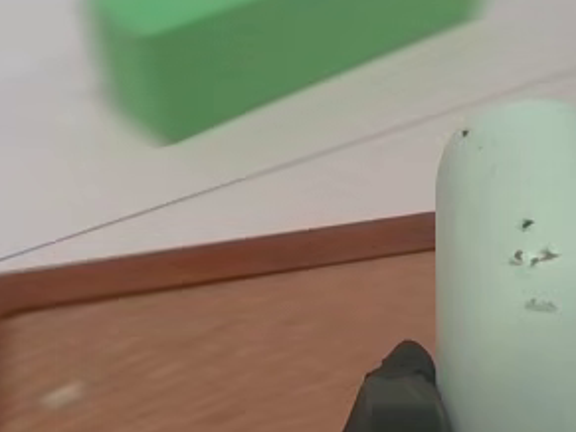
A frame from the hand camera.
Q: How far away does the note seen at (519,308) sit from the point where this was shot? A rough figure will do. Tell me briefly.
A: Close to 73 mm.
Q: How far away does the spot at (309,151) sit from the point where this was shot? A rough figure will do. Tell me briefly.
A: Close to 324 mm.
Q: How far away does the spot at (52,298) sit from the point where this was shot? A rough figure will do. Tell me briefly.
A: Close to 236 mm.
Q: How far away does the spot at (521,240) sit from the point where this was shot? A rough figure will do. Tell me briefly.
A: Close to 76 mm.
